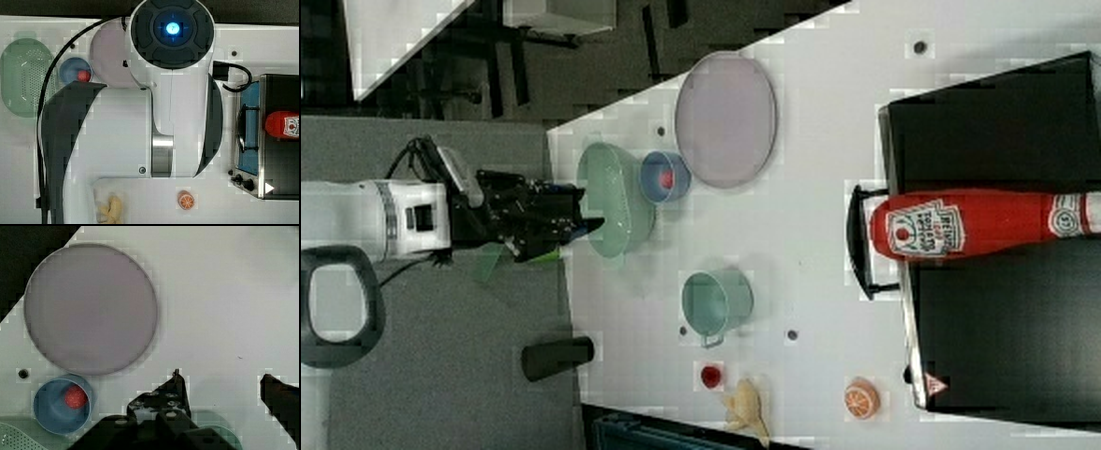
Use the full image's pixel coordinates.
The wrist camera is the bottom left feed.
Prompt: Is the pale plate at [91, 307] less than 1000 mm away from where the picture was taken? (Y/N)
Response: Y

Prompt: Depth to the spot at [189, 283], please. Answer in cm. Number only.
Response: 50.7

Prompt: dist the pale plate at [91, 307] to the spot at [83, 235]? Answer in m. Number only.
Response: 0.121

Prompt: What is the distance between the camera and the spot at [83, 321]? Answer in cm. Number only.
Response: 50.7

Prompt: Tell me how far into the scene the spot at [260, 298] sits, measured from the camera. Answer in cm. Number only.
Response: 50.3

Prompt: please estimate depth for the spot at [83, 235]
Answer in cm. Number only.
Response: 50.2

